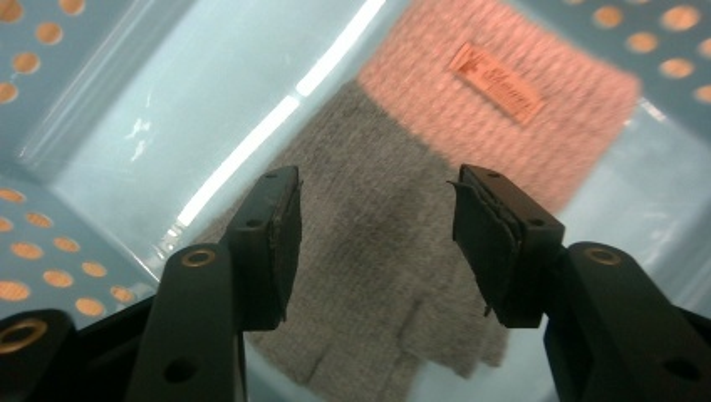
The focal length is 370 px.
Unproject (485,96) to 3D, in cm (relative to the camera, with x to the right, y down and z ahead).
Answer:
(5.4, -4.4, 15.2)

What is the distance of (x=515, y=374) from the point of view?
15.2cm

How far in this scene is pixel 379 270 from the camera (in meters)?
0.151

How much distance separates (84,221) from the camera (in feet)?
0.527

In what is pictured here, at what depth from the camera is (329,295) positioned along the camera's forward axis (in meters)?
0.152

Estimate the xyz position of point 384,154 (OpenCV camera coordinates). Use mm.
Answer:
(12, -19, 153)

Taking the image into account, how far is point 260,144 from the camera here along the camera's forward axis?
160 mm

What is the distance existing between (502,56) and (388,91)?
1.95 inches

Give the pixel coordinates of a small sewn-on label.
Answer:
(497, 84)

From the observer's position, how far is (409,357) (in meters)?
0.152

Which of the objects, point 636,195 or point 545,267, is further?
point 636,195

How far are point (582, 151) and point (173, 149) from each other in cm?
17.7

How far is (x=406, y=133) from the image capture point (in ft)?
0.505

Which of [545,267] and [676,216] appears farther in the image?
[676,216]

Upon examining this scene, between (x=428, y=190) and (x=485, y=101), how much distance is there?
0.045 m

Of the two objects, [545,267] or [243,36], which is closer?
[545,267]

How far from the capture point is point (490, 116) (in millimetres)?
153

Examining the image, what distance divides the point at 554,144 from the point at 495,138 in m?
0.024
